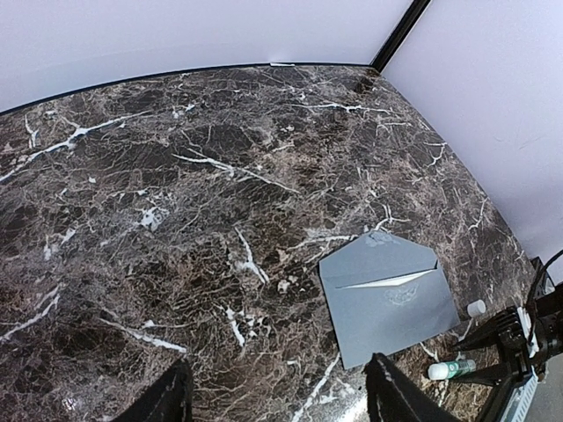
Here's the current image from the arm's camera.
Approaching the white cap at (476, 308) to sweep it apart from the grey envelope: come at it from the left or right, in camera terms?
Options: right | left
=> left
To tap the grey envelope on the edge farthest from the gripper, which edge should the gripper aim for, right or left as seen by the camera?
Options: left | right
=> right
